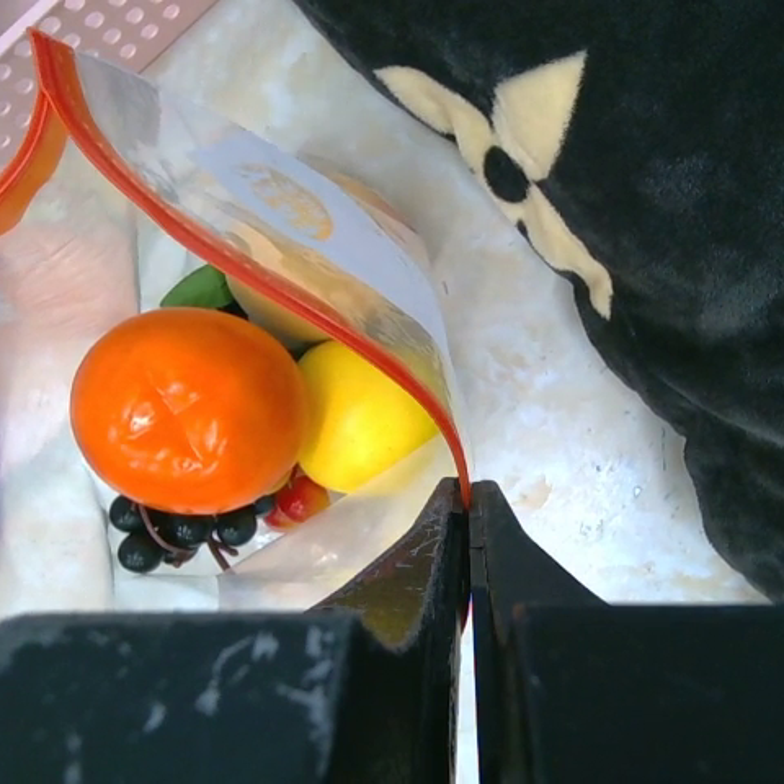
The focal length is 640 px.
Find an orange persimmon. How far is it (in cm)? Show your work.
Pixel: (187, 404)
Edges: (168, 510), (208, 310)
Size in the image = sqrt((208 - 168)^2 + (510 - 310)^2) = 204 px
True size ≈ 7.7 cm
Depth = focal length * true size / size in the image = 640 * 7.7 / 204 = 24.2 cm
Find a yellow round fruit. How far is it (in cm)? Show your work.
Pixel: (365, 420)
Edges: (303, 379), (389, 466)
Size in the image = sqrt((389 - 303)^2 + (466 - 379)^2) = 122 px
True size ≈ 5.2 cm
Depth = focal length * true size / size in the image = 640 * 5.2 / 122 = 27.3 cm
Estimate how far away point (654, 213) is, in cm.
24.0
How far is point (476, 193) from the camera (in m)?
0.354
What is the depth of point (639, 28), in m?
0.208
